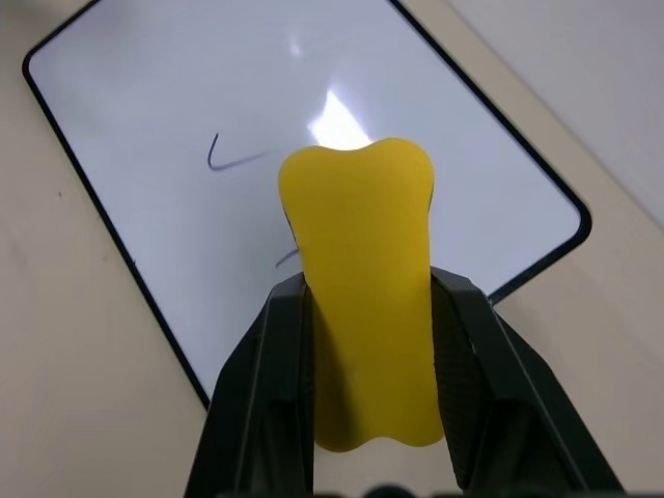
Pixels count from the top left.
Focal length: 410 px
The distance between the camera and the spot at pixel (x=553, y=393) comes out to 62 millimetres.
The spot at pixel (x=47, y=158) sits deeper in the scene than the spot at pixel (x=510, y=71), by 33 millimetres.
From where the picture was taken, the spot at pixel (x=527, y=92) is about 200 millimetres away.
